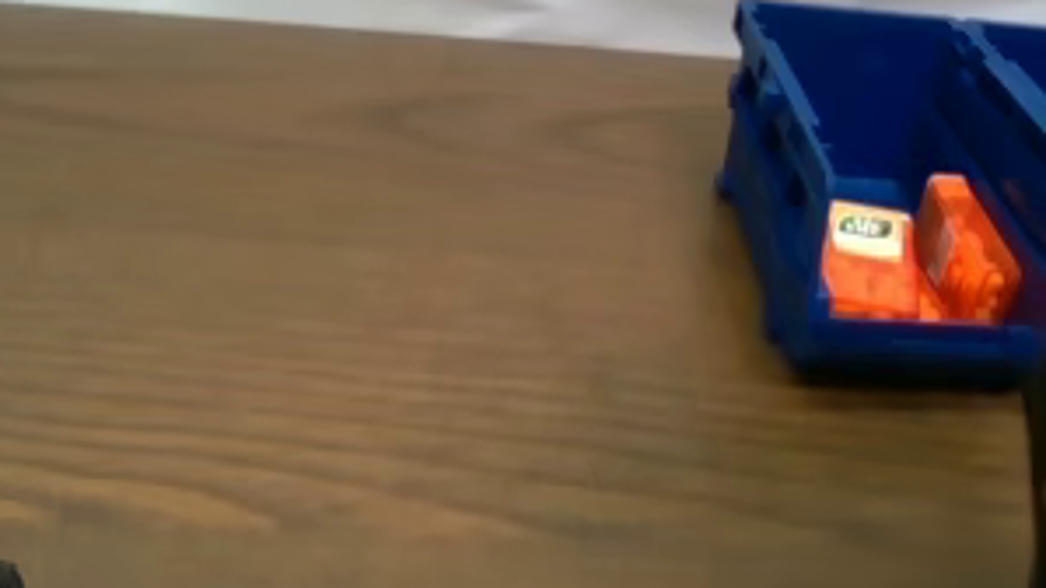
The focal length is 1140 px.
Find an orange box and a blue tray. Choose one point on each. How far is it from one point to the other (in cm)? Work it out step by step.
Orange box: pixel (970, 267), depth ≈ 39.2 cm
Blue tray: pixel (883, 99), depth ≈ 49.1 cm
Gap in the image plane ≈ 6.9 cm
Depth gap = 49.1 - 39.2 = 9.9 cm
Total distance = √(gap in the image plane² + depth gap²) = √(6.9² + 9.9²) = 12.1 cm
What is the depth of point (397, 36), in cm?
59.4
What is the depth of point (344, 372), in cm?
37.0
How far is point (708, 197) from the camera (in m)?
0.491
